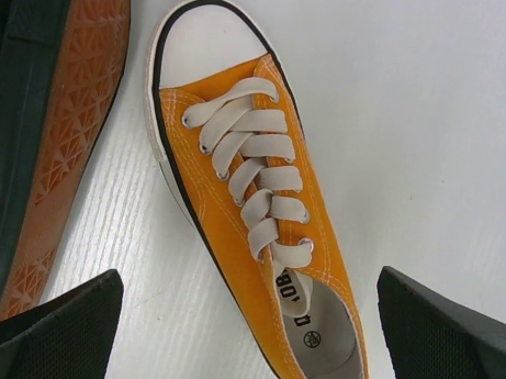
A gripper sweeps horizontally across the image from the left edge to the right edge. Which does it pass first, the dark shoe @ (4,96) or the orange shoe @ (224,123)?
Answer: the dark shoe
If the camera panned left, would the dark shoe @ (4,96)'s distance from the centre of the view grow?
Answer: no
